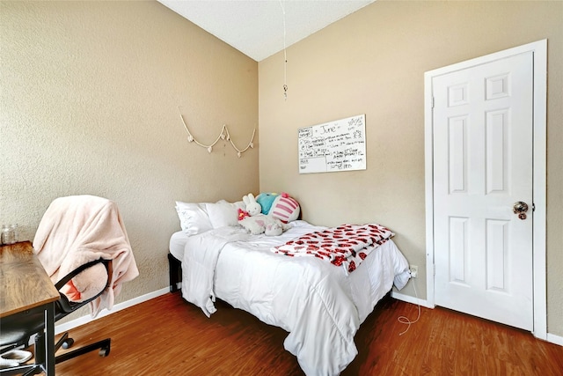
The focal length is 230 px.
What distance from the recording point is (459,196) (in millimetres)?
1898

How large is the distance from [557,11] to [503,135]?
827 mm

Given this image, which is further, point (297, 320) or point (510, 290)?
point (510, 290)

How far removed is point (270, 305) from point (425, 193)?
1614mm

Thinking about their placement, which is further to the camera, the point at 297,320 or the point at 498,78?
the point at 498,78

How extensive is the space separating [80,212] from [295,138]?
87.7 inches

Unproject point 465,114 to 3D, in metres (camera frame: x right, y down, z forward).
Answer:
(1.48, -0.59, 1.86)

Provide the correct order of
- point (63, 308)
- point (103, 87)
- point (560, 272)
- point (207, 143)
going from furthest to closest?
point (207, 143), point (103, 87), point (560, 272), point (63, 308)

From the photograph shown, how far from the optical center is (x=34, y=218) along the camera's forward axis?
165 cm

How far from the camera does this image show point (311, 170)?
2777mm

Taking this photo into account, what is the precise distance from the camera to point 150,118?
226 centimetres

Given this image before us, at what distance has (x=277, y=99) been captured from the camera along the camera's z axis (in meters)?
3.14

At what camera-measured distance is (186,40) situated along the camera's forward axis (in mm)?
2529

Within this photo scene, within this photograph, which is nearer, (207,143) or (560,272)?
(560,272)

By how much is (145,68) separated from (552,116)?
327cm

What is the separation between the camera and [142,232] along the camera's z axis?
220 cm

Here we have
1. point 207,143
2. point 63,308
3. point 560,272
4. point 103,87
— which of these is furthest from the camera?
point 207,143

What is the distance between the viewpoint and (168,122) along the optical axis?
2385 mm

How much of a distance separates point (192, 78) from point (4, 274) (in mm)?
2256

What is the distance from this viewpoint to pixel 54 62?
1.73m

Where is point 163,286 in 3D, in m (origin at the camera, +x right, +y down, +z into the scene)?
(-1.21, 1.01, 2.36)

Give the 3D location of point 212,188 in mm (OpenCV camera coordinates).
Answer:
(-833, 11, 2791)

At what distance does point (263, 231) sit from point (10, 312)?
1.71 meters
